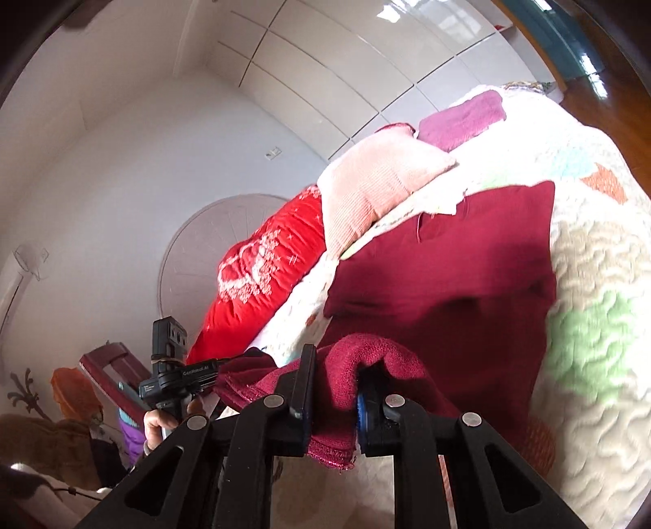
### Compute the depth of the spot at [116, 249] in camera coordinates.
[A] 78.0 centimeters
[B] 30.0 centimeters
[C] 125.8 centimeters
[D] 48.4 centimeters
C

### Find the distance between the spot at [441, 256] and the camera.
[A] 48.7 centimeters
[B] 31.9 centimeters
[C] 20.9 centimeters
B

### Depth reading at the purple cloth at [464, 118]?
[A] 199.2 centimeters
[B] 54.9 centimeters
[C] 104.6 centimeters
B

### Depth of the spot at [433, 238] from the viewer?
[A] 25.9 centimeters
[B] 36.7 centimeters
[C] 12.9 centimeters
[D] 18.3 centimeters
B

### Quick one: depth of the spot at [215, 225]?
[A] 101.3 centimeters
[B] 169.3 centimeters
B

### Camera-to-spot at [313, 142] range?
[A] 831.2 centimeters
[B] 539.9 centimeters
[C] 350.6 centimeters
[D] 227.7 centimeters
D

